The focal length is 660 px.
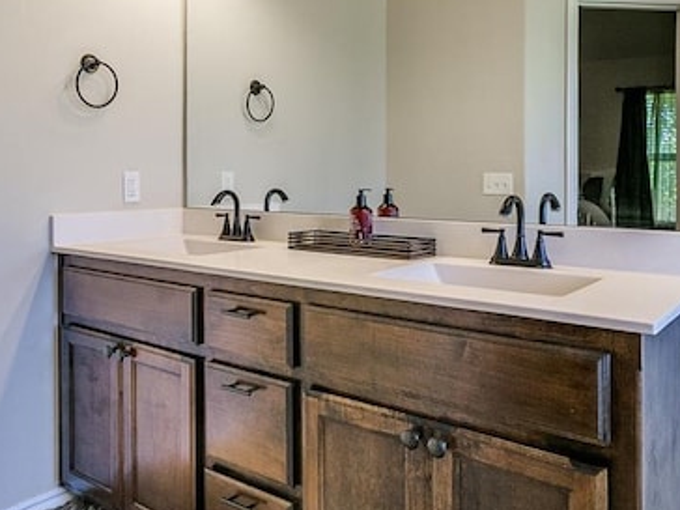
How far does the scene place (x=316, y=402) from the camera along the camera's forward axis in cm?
153

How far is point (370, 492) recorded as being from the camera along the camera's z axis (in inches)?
58.0

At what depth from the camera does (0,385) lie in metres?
2.11

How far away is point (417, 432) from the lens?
1.37 meters

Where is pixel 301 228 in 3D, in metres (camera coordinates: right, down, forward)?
(-0.13, -0.09, 2.30)

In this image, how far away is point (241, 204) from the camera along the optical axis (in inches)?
97.2

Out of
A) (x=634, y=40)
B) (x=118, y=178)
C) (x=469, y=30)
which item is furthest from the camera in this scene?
(x=118, y=178)

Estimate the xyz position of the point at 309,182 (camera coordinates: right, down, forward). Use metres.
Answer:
(-0.11, -0.26, 2.28)

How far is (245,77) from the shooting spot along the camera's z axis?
2.46m

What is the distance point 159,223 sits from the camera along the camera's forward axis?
2.52m

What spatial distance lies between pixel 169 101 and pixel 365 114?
2.78ft

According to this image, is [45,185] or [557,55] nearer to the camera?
[557,55]

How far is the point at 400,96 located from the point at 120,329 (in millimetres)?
1118

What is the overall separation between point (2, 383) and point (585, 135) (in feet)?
6.20

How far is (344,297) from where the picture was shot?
1.47 metres

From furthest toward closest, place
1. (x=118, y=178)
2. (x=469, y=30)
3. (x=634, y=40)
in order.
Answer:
(x=118, y=178) > (x=469, y=30) > (x=634, y=40)

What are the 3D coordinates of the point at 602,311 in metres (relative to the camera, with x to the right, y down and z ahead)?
(0.45, 0.09, 1.18)

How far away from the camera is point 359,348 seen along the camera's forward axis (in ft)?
4.77

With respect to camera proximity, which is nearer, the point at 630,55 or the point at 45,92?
the point at 630,55

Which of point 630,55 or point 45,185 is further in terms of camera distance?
point 45,185

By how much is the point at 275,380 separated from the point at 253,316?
16 cm

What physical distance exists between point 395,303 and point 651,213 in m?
0.69

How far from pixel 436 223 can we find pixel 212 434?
857mm
